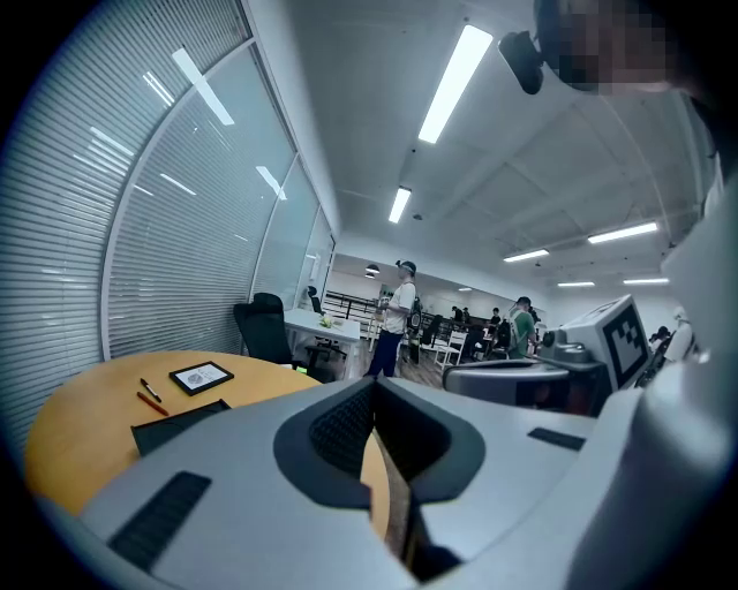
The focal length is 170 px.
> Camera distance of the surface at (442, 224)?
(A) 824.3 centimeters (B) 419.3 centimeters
B
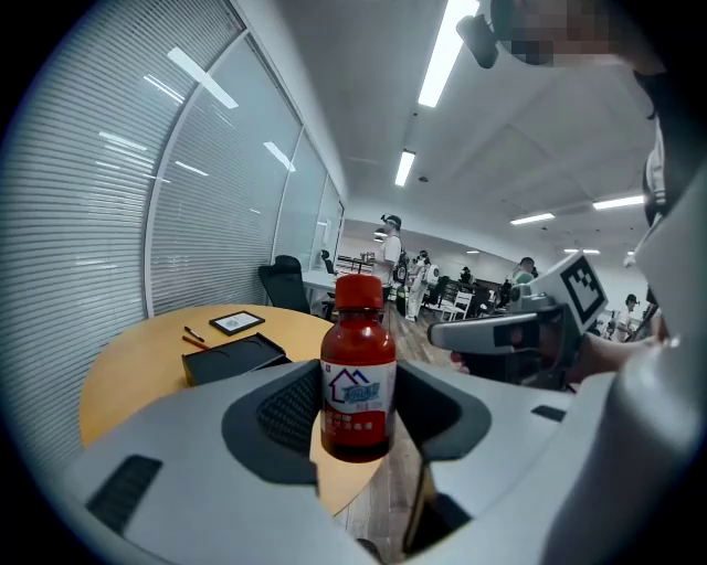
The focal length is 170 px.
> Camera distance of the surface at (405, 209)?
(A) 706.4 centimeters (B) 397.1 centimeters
B
